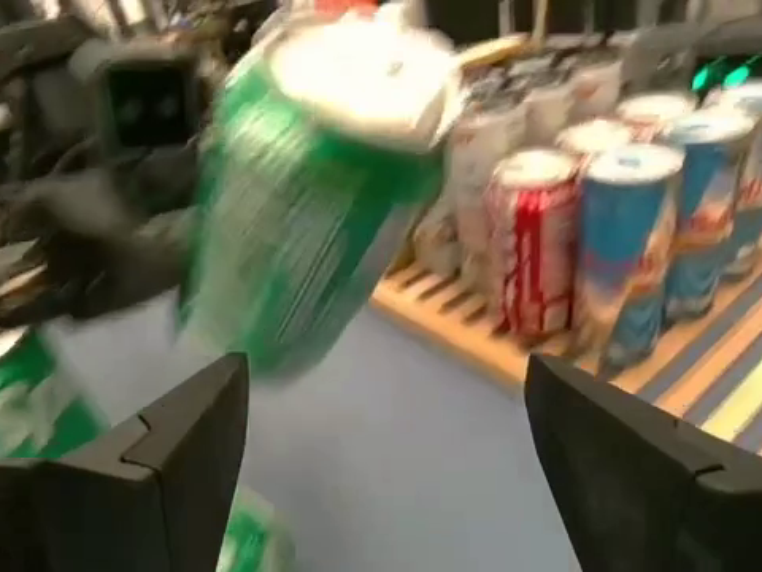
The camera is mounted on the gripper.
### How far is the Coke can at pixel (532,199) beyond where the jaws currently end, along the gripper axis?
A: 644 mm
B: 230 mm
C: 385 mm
B

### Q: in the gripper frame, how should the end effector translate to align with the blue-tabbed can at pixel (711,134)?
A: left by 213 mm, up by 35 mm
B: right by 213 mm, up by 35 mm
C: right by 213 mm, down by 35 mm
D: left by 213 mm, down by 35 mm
B

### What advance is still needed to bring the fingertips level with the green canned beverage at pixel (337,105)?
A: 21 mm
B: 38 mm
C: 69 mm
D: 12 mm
B

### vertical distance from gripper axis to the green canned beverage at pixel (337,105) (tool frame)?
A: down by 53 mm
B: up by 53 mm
B

